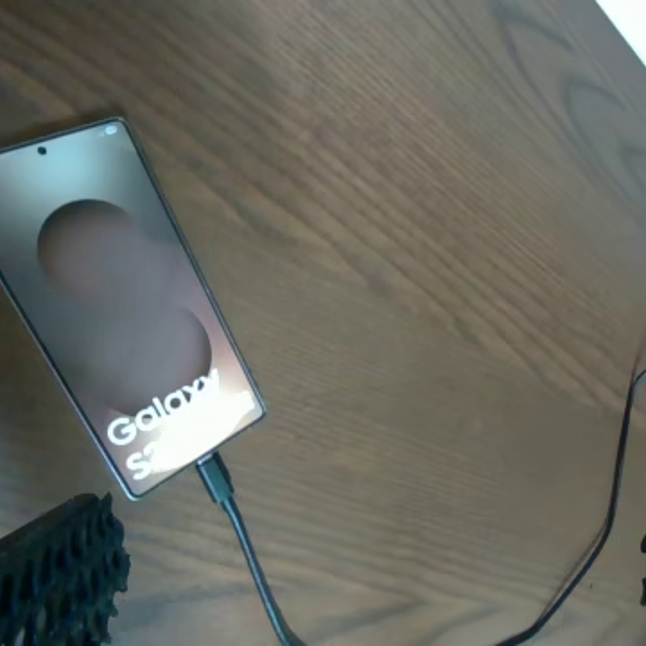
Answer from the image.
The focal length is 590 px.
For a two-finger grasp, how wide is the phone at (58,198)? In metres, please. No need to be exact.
Around 0.08 meters.
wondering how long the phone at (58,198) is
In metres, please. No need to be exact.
Around 0.16 meters.
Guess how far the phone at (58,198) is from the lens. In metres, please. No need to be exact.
Around 0.25 meters.
